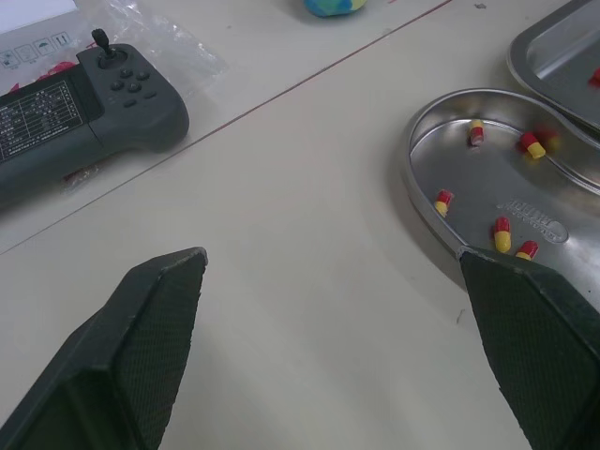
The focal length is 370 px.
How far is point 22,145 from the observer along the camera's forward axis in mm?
217

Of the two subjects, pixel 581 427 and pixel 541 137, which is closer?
pixel 581 427

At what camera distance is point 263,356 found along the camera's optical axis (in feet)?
0.575

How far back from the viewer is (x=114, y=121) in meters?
0.219

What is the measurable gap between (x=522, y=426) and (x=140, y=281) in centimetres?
8.1

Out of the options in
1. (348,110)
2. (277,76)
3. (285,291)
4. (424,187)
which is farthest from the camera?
(277,76)

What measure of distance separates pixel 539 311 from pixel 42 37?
13.10 inches

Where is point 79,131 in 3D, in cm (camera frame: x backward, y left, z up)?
(-21.7, 13.3, 5.7)

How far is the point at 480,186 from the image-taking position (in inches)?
8.73

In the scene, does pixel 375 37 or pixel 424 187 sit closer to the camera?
pixel 424 187

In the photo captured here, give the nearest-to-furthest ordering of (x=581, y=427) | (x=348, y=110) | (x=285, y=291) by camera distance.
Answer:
(x=581, y=427) → (x=285, y=291) → (x=348, y=110)

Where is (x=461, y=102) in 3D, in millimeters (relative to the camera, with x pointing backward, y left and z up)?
(-235, -103, 80)

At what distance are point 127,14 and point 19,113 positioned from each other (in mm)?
112

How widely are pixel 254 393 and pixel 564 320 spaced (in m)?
0.137

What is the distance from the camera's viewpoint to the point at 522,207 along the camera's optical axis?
0.698ft

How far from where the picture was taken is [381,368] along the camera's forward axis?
16.9 cm

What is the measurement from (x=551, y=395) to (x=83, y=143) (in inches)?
9.59

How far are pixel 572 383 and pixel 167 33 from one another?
319 millimetres

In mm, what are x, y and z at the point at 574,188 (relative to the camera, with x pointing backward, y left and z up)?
(-216, -162, 22)

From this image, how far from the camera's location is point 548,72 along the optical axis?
0.267 m

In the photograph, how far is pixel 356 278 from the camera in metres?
0.193

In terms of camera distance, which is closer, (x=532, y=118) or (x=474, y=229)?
(x=474, y=229)

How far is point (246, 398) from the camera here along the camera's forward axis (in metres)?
0.164
